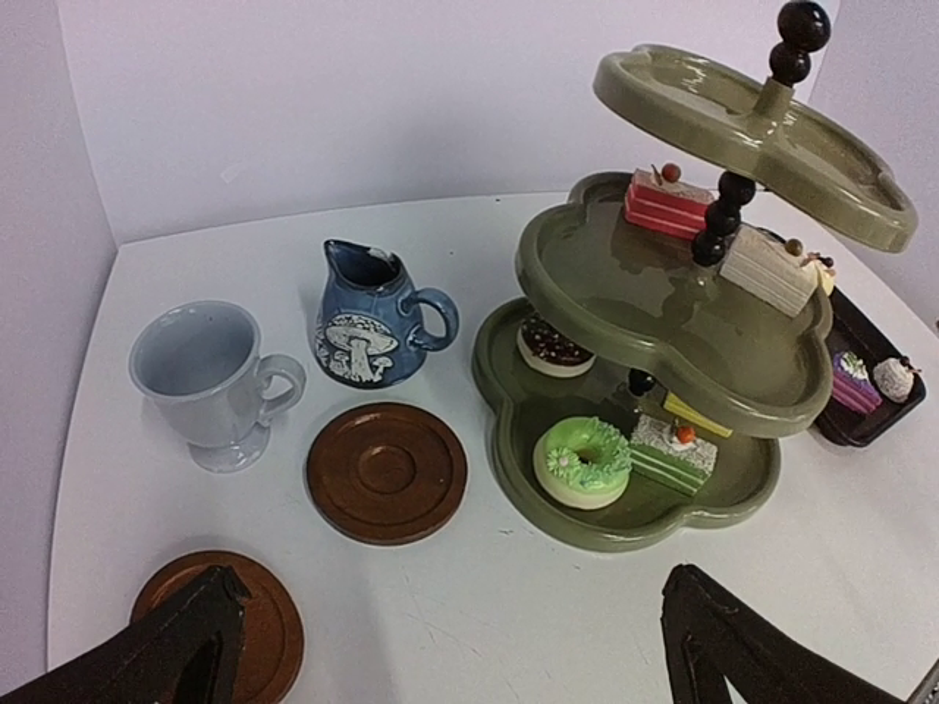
Taking rightward in the camera view as positive, is the sideways position of the mug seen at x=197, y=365 minus that of the gripper negative or positive?
Options: positive | negative
negative
To widen the gap between the mug and the cake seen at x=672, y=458 by moving only the mug, should it be shoved right or left in the image?
Options: right | left
left
If the gripper visits the cake and then comes home, is the outward part of the trip rightward as seen from the wrist camera?
Options: yes | no
yes
